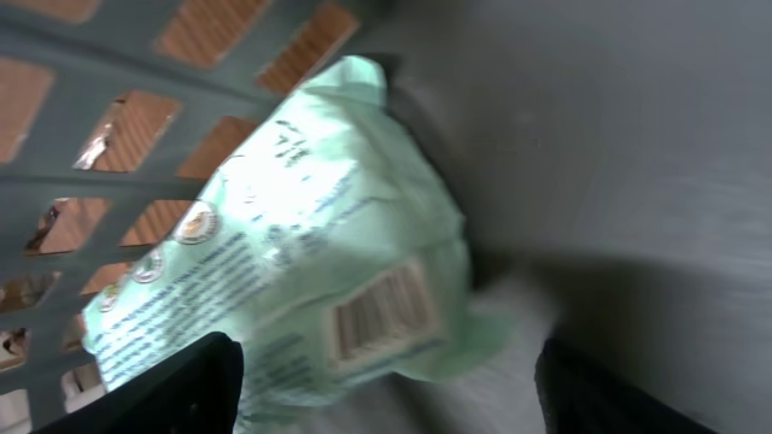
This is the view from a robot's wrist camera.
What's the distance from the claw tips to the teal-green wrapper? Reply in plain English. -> It's 2.9 cm.
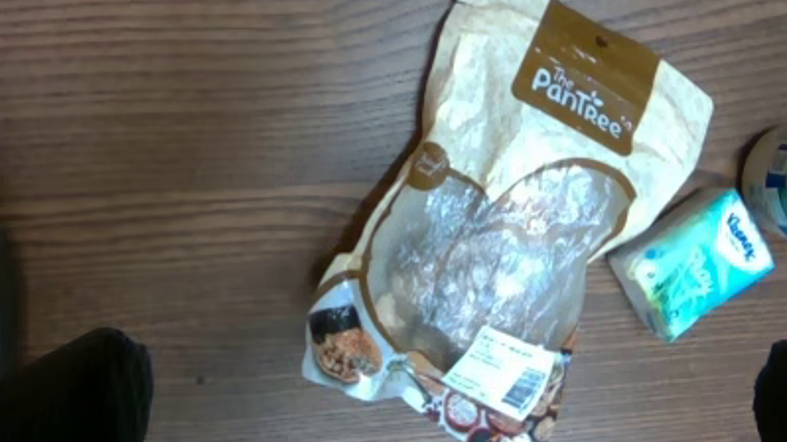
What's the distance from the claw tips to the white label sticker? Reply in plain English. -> It's 22.6 cm.
